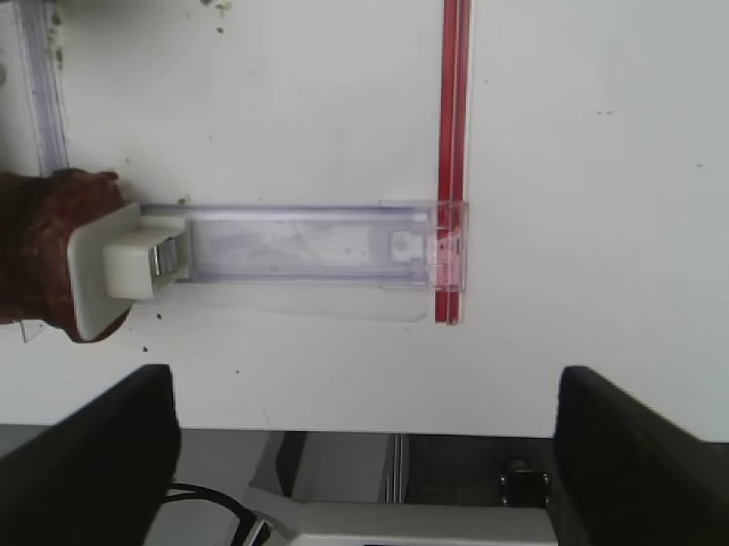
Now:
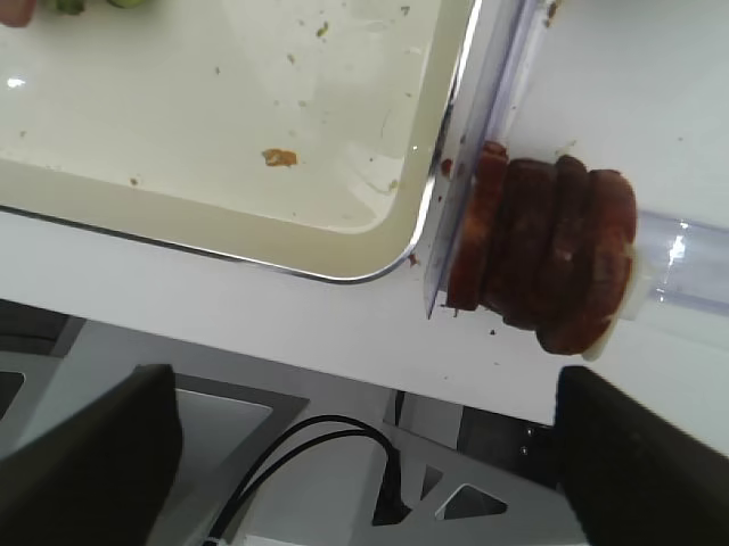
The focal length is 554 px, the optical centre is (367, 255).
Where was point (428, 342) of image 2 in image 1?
[93, 373]
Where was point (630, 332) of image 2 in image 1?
[260, 318]
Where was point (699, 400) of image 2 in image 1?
[353, 369]
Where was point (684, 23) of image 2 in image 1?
[164, 40]
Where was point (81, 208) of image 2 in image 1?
out of view
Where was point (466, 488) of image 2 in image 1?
[266, 525]
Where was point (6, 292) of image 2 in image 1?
out of view
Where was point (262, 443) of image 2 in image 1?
hidden
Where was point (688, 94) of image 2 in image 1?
[198, 97]
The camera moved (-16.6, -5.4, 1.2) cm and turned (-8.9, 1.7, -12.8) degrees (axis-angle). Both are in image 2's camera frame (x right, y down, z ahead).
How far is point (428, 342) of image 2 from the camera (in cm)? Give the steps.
In image 1: (93, 373)
Lens distortion: small
With the camera's turn undone = (93, 373) rotated by (8.9, -1.7, 12.8) degrees = (66, 222)
Parallax in x = 66 - 428 = -362 px
Pixels from centre = 66 - 367 = -301 px
Depth = (focal length × move right - pixels from centre × move ahead) / parallax = (554 × (-16.6) - (-301) × 1.2) / (-362) = (-9196.4 - (-361.2)) / (-362) = -8835.2 / (-362) = 24.4 cm
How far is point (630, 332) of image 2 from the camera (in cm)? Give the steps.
In image 1: (260, 318)
Lens distortion: small
With the camera's turn undone = (260, 318) rotated by (8.9, -1.7, 12.8) degrees = (241, 205)
Parallax in x = 241 - 630 = -389 px
Pixels from centre = 241 - 367 = -126 px
Depth = (focal length × move right - pixels from centre × move ahead) / parallax = (554 × (-16.6) - (-126) × 1.2) / (-389) = (-9196.4 - (-151.2)) / (-389) = -9045.2 / (-389) = 23.3 cm
